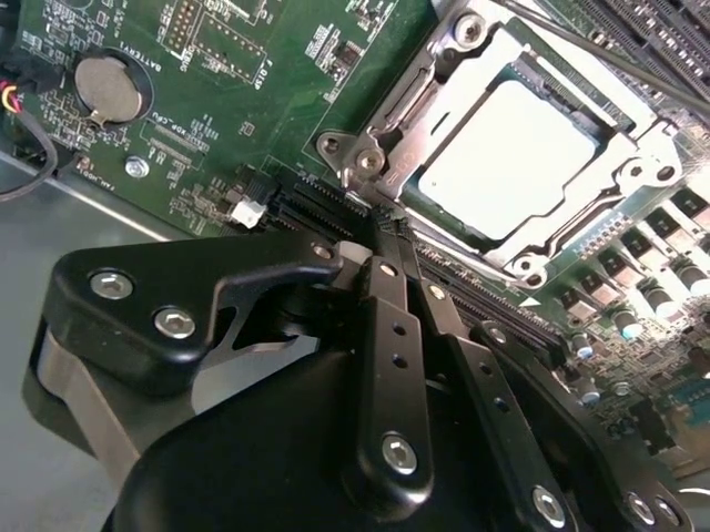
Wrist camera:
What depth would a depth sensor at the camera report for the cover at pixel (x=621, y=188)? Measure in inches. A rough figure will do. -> 6
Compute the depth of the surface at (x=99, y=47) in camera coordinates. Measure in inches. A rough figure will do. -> 5
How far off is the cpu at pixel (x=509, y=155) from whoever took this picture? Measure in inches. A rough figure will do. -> 5
